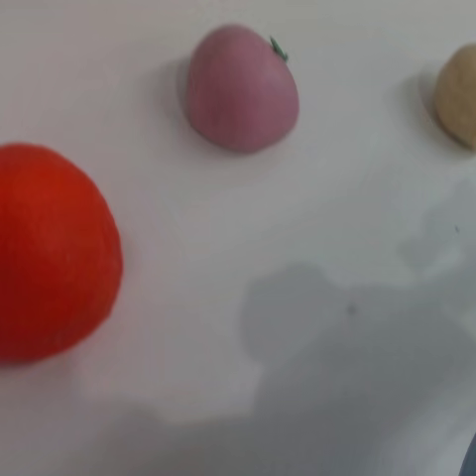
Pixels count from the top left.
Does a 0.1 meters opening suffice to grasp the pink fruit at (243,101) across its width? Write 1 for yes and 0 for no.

1

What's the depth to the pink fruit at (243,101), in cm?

29.8

